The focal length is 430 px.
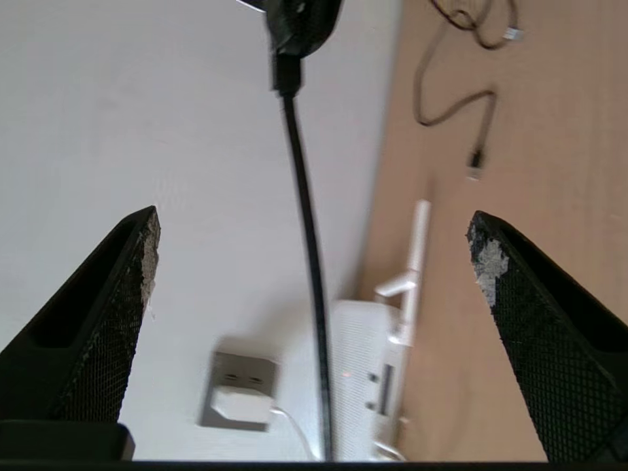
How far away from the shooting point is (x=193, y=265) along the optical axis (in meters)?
0.499

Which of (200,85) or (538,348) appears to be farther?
(200,85)

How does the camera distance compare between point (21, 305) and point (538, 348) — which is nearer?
point (538, 348)

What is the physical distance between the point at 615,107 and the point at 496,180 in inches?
4.43

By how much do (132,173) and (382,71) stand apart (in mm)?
415

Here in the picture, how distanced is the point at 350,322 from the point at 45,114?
427mm

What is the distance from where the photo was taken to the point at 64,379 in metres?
0.065

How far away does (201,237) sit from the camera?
0.508 metres

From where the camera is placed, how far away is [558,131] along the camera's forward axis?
1.330ft

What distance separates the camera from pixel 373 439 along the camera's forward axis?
46.1 cm

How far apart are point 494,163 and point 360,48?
1.025ft

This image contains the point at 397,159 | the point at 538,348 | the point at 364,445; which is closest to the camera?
the point at 538,348

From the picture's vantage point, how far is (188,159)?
1.671ft

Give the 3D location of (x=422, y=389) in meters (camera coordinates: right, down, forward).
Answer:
(0.113, 0.163, 0.456)

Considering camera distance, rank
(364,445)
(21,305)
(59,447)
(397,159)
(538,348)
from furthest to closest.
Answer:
(397,159) > (364,445) > (21,305) > (538,348) > (59,447)

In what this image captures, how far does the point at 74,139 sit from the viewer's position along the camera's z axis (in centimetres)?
44.5

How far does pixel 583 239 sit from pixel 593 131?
0.311 feet

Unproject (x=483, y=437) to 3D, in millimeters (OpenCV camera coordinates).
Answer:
(148, 179, 384)

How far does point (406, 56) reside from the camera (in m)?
0.654

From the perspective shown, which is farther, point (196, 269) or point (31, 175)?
point (196, 269)

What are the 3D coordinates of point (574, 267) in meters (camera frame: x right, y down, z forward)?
(0.208, 0.026, 0.359)

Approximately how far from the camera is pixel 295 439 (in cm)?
54.1

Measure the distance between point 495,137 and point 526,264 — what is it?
407 millimetres
